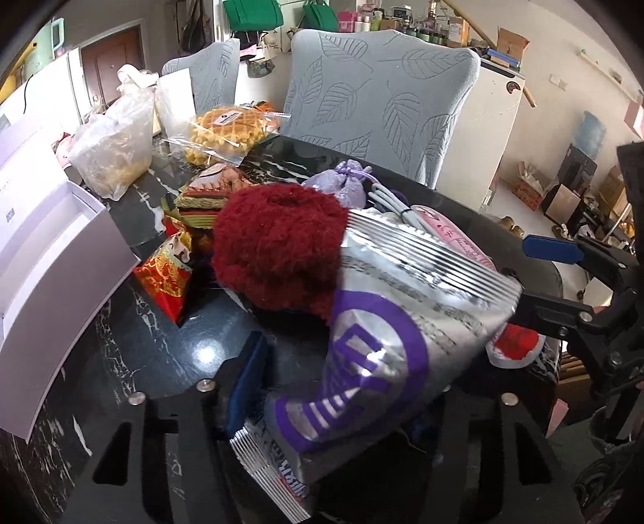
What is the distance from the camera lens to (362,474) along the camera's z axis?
85 millimetres

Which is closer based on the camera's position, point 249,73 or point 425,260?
point 425,260

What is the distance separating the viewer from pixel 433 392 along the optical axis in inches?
2.39

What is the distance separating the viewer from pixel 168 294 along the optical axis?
126 mm

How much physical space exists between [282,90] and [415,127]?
6.504 ft

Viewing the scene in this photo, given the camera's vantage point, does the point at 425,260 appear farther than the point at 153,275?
No

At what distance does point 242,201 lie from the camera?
3.85 inches

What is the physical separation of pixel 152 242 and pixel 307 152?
20.0 cm

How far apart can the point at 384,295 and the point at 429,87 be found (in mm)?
477

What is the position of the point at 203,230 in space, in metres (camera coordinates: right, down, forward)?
(-0.066, -0.024, 0.128)

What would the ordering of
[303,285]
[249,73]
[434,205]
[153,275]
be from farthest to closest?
[249,73] > [434,205] > [153,275] > [303,285]

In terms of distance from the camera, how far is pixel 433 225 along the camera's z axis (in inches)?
7.03

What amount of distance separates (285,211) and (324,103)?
20.19 inches

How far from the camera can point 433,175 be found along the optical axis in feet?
1.368

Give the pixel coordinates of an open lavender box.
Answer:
(52, 258)

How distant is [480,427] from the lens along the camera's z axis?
57 mm

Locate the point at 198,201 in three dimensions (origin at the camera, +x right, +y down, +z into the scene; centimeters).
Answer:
(-6.8, -4.0, 12.2)

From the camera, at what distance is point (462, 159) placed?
3.859ft
